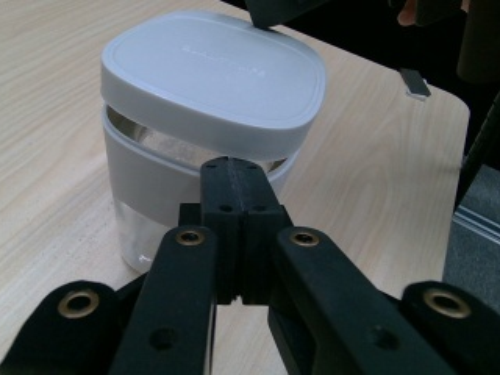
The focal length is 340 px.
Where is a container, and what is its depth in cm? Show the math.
Location: (214, 82)
Endpoints: (107, 149), (312, 118)
Apparent size = √((312 - 107)² + (149 - 118)²) = 207 px
Real size ≈ 8.0 cm
Depth = focal length · real size / apparent size = 340 · 8.0 / 207 = 13.1 cm
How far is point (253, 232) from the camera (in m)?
0.08
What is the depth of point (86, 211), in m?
0.21
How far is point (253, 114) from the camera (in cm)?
10.8
